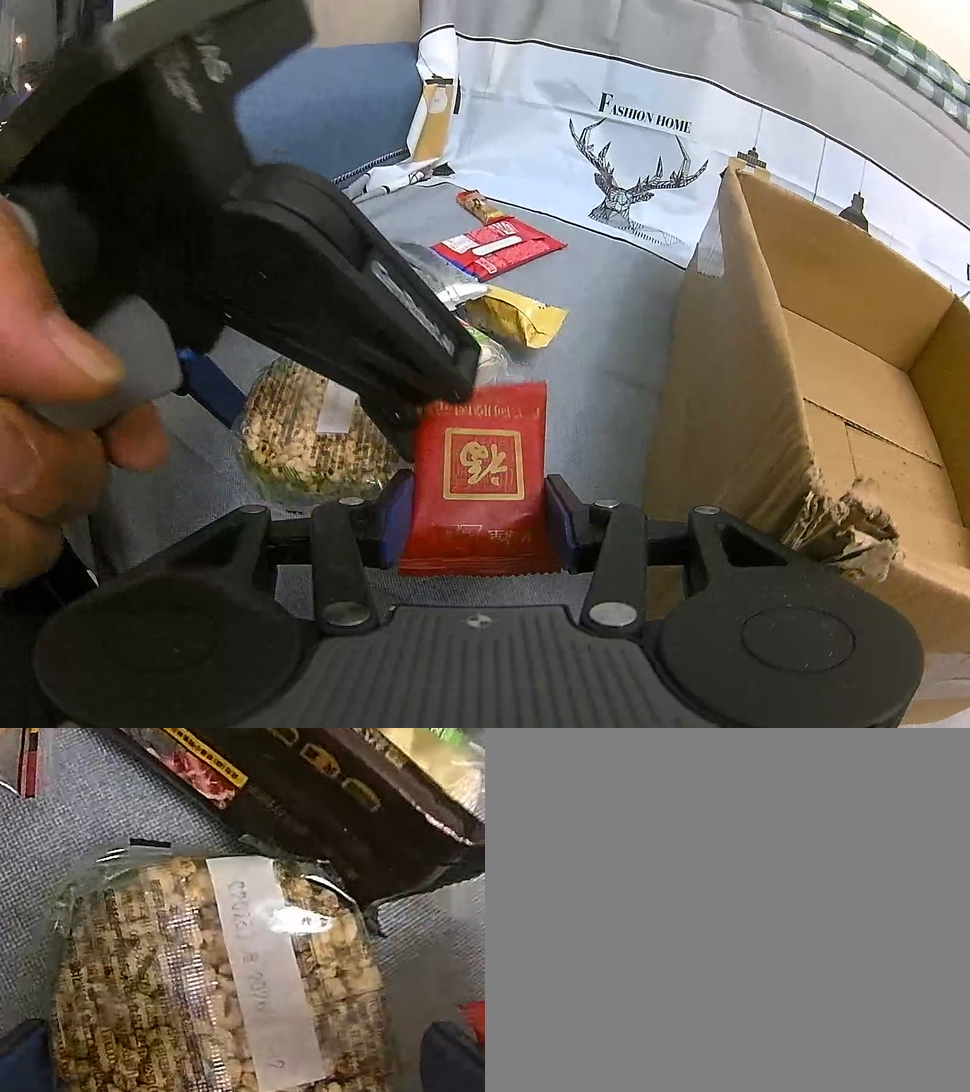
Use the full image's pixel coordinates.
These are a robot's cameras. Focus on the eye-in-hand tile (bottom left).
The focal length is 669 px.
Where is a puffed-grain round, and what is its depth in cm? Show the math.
Pixel: (222, 1022)
Opposite edges: (50, 1043), (385, 1005)
Span in the image = √((385 - 50)² + (1043 - 1005)²) = 337 px
Actual span ≈ 7.2 cm
Distance from the camera = focal length × actual span / span in the image = 669 × 7.2 / 337 = 14.3 cm
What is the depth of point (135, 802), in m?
0.182
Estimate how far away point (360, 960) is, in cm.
14.4
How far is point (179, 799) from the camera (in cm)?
18.5
